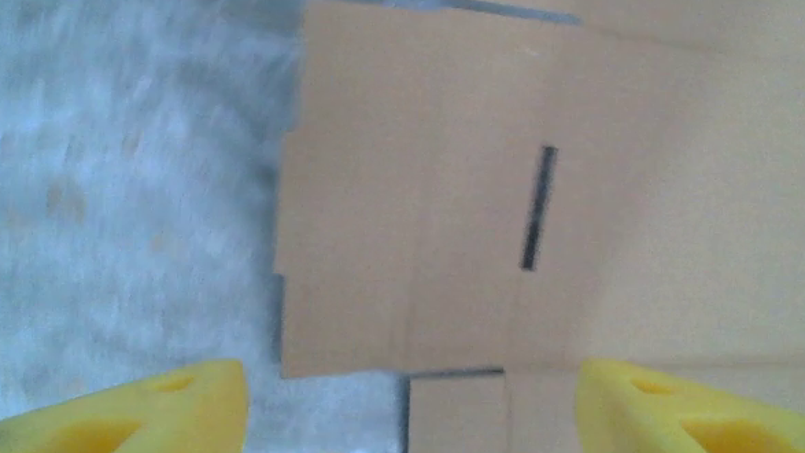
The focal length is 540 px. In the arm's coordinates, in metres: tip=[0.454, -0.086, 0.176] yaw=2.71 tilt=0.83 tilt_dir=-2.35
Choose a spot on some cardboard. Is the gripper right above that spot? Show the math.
Cardboard: at (675, 117)
Going straight down, the gripper lands at: (285, 374)
Offset right in the picture: about 0.158 m
Offset up in the picture: about 0.113 m
Picture right, in the arm's axes = (cos(yaw), sin(yaw)) = (cos(2.71), sin(2.71)) = (-0.908, 0.418)
Picture up, in the arm's axes = (-sin(yaw), cos(yaw)) = (-0.418, -0.908)
Move = offset right * picture right + offset up * picture up = 0.158 * (-0.908, 0.418) + 0.113 * (-0.418, -0.908) = (-0.191, -0.037) m
New position = tip + move = (0.454, -0.086) + (-0.191, -0.037) = (0.263, -0.123) m
Length of the move = sqrt((-0.191)^2 + (-0.037)^2) = 0.195 m
Lined up (within 0.02 m)? 0.195 >= 0.02, so no
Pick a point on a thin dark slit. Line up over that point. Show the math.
Thin dark slit: at (547, 161)
Going straight down, the gripper lands at: (285, 374)
Offset right in the picture: about 0.100 m
Offset up in the picture: about 0.090 m
Picture right, in the arm's axes = (cos(yaw), sin(yaw)) = (cos(2.71), sin(2.71)) = (-0.908, 0.418)
Picture up, in the arm's axes = (-sin(yaw), cos(yaw)) = (-0.418, -0.908)
Move = offset right * picture right + offset up * picture up = 0.100 * (-0.908, 0.418) + 0.090 * (-0.418, -0.908) = (-0.128, -0.040) m
New position = tip + move = (0.454, -0.086) + (-0.128, -0.040) = (0.326, -0.126) m
Length of the move = sqrt((-0.128)^2 + (-0.040)^2) = 0.134 m
Lined up to begin with (within 0.02 m)? 0.134 >= 0.02, so no
